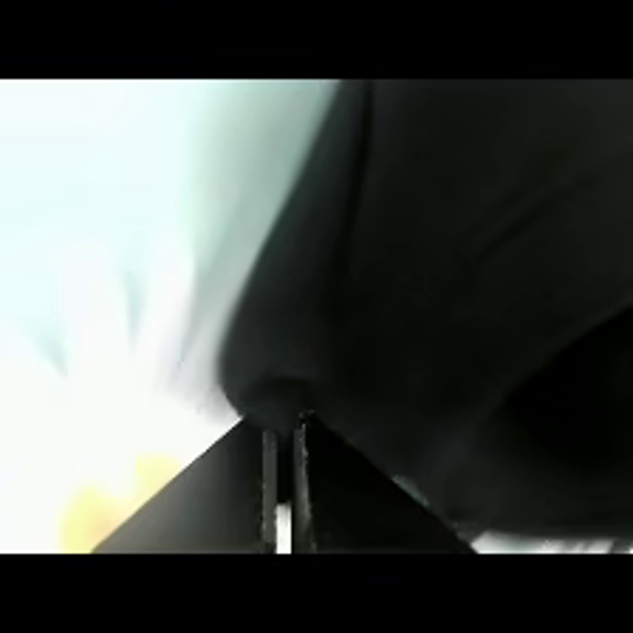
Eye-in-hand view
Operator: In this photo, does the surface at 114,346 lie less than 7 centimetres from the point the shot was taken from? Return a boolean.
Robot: False
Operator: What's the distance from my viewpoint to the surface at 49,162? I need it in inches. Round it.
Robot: 5 inches, roughly.
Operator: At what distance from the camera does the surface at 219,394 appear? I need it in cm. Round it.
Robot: That's 19 centimetres.
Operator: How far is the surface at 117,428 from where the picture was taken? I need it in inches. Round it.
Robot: 7 inches or so.
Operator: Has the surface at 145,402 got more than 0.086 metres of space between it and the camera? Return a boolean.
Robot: True
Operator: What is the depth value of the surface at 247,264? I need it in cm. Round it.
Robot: Close to 18 centimetres.
